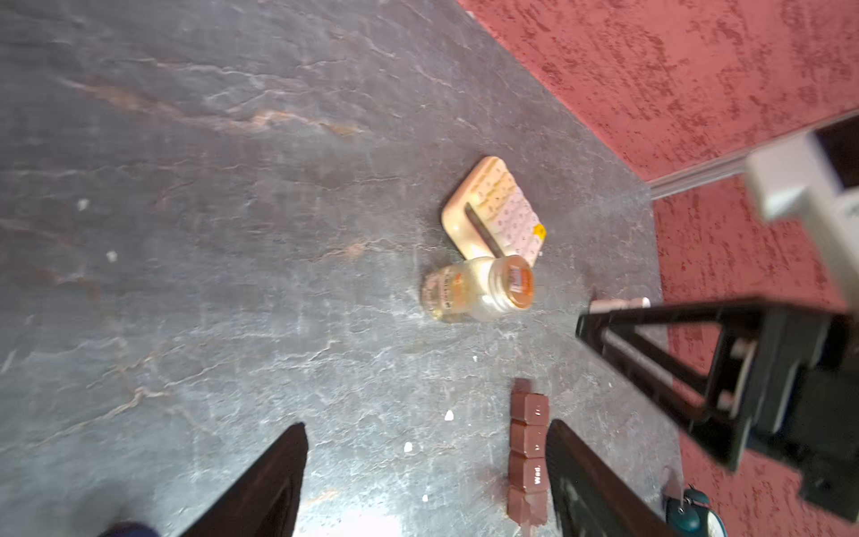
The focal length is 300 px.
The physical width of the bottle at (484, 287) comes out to 0.05m.
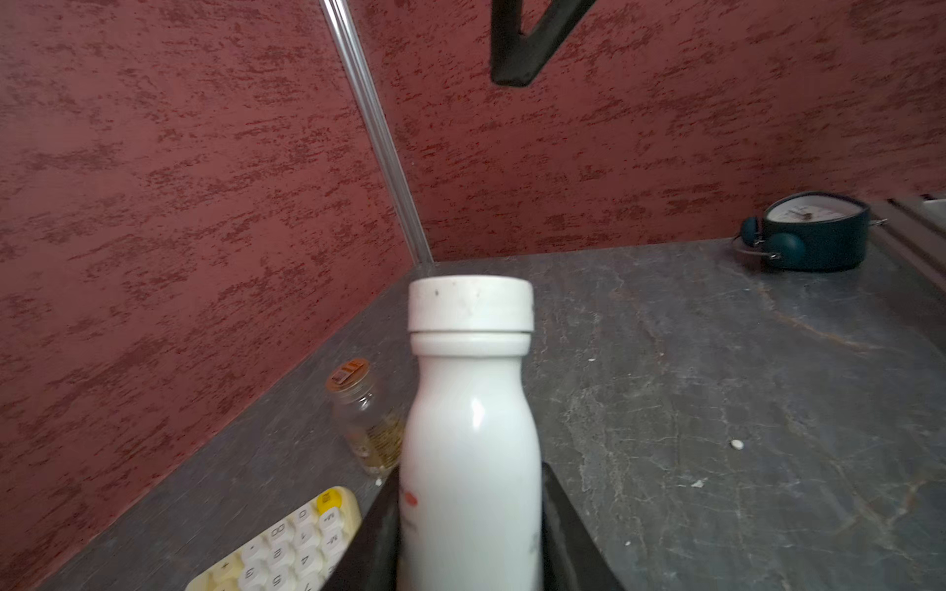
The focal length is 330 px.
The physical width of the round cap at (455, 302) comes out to 0.01m.
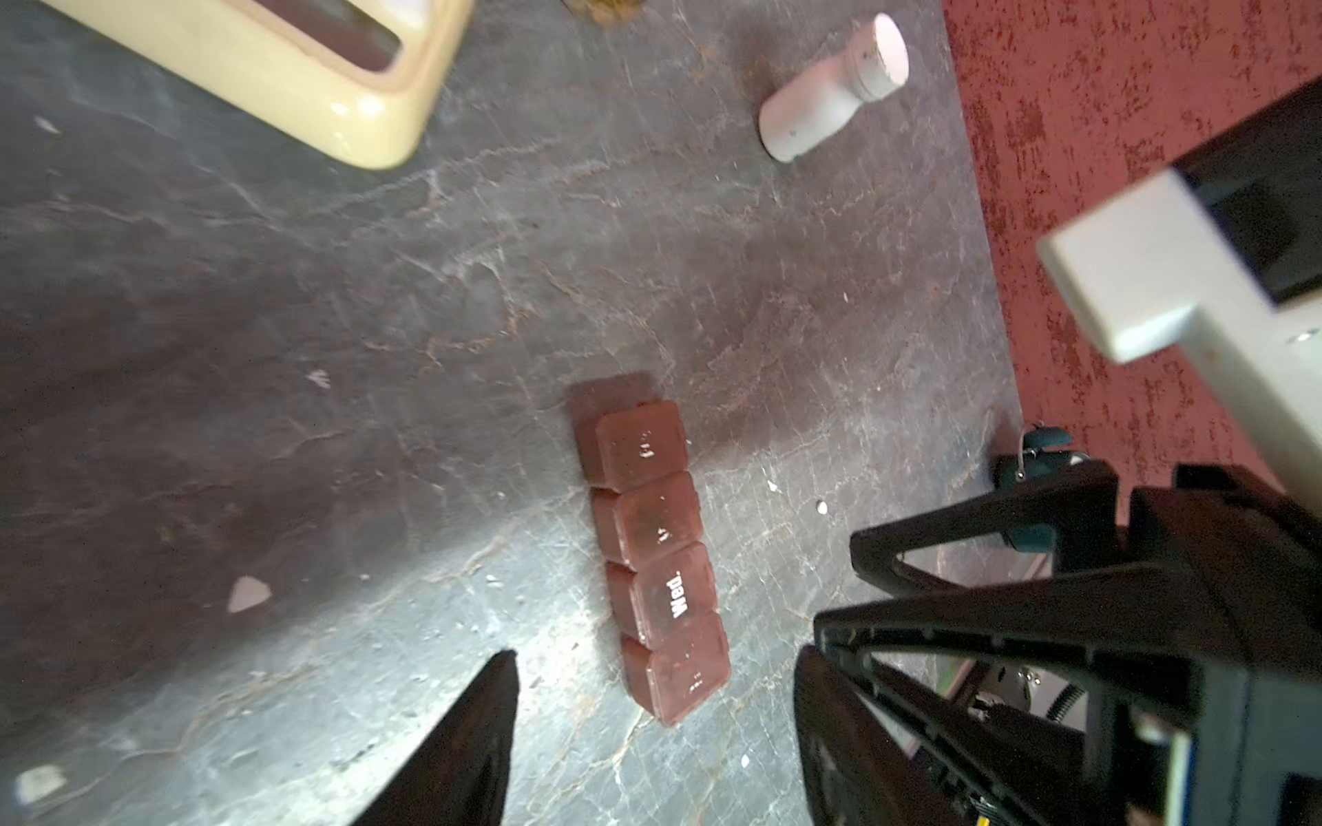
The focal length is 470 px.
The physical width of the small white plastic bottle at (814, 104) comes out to 0.03m.
